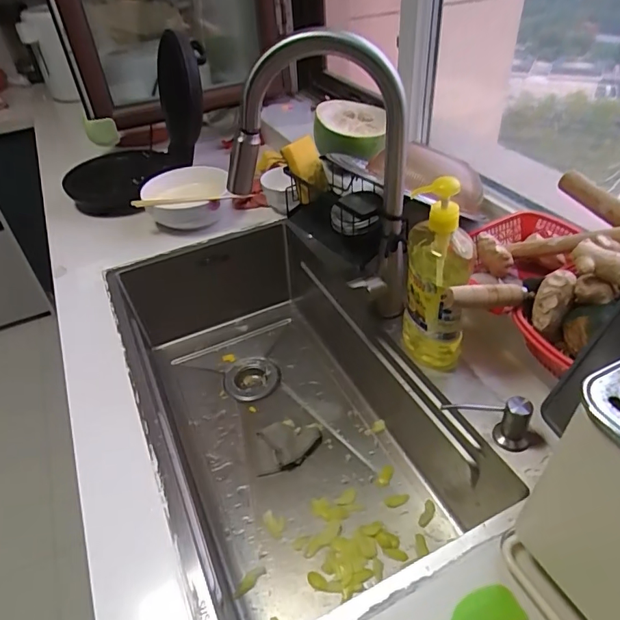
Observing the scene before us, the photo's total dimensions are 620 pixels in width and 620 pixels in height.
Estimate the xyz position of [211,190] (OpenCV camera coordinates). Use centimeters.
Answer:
(-23.2, -28.2, 113.6)

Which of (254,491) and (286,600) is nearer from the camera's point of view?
(286,600)

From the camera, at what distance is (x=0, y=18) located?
7.098 feet

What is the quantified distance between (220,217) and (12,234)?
137.3cm

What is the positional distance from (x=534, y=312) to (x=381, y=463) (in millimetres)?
386

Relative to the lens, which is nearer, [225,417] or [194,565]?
[194,565]

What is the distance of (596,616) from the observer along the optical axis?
39.6 cm

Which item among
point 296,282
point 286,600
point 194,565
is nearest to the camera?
point 194,565

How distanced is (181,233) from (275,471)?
54.9 cm

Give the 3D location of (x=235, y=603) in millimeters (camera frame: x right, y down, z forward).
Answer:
(-104, 409, 672)

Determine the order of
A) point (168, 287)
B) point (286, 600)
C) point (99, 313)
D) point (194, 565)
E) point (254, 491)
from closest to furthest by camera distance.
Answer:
point (194, 565)
point (286, 600)
point (254, 491)
point (99, 313)
point (168, 287)

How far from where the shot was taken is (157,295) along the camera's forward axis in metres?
1.037

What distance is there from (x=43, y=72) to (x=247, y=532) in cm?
209.6

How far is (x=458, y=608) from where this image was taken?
460mm

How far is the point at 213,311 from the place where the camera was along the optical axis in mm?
1102

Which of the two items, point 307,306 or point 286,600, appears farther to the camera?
point 307,306

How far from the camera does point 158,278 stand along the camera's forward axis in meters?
1.013

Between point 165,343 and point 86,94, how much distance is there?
0.730m

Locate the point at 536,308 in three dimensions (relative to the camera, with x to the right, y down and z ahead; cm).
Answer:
(27.6, -0.2, 58.5)

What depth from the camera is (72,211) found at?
1.177 meters

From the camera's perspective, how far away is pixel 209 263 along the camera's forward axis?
40.22 inches

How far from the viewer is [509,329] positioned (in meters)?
0.711

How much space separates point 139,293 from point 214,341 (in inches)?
7.56
